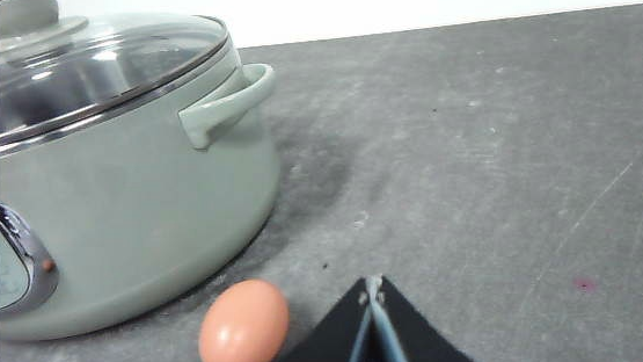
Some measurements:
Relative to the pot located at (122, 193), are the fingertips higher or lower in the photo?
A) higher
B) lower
B

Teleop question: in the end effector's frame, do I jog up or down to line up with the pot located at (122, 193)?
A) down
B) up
A

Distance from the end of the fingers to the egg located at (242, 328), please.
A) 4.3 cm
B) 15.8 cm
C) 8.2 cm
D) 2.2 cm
B

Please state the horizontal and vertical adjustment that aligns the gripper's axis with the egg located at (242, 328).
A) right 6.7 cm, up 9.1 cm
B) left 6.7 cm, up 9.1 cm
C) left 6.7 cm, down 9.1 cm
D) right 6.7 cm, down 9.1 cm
C

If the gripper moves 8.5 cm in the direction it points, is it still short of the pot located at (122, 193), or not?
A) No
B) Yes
B

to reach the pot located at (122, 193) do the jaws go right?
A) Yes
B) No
B

